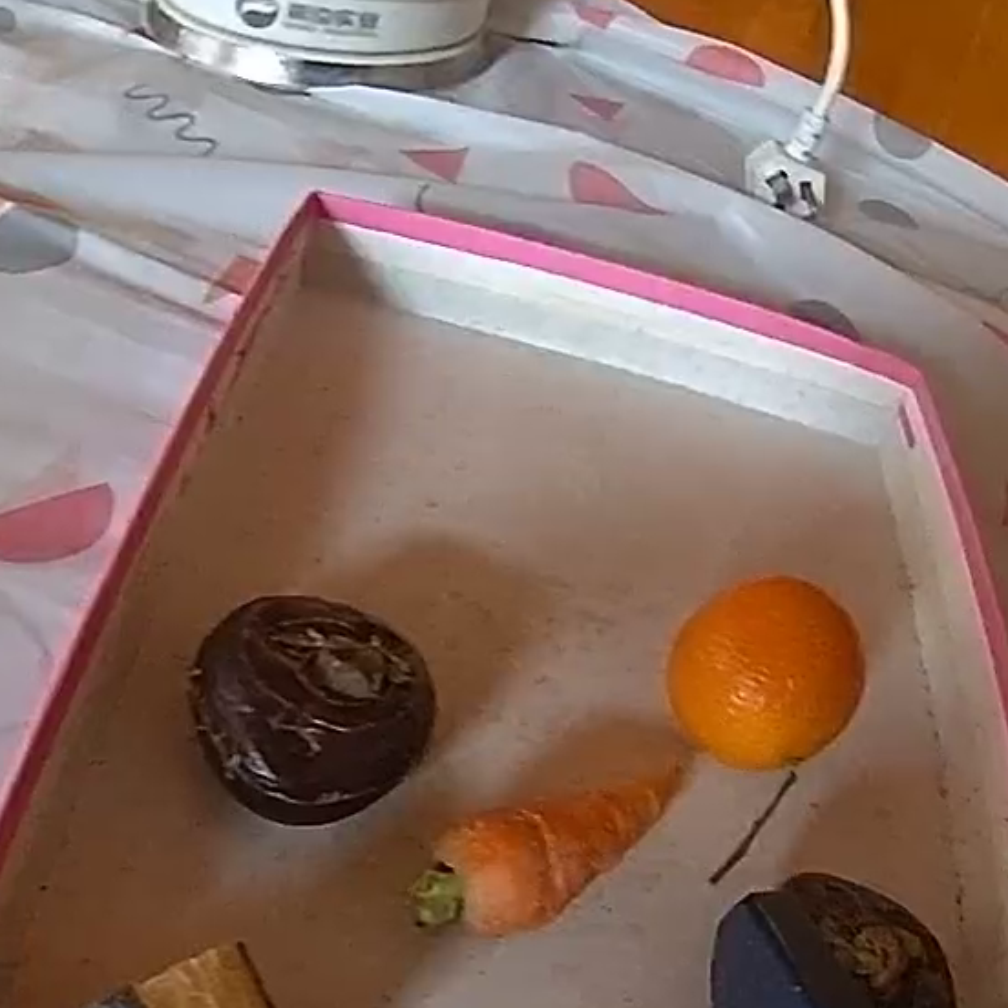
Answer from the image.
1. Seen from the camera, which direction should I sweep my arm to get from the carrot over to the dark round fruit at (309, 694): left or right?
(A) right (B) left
B
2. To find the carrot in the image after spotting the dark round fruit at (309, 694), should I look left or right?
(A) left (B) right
B
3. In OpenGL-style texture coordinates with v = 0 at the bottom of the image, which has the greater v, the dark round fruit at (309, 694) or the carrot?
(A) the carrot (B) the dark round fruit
B
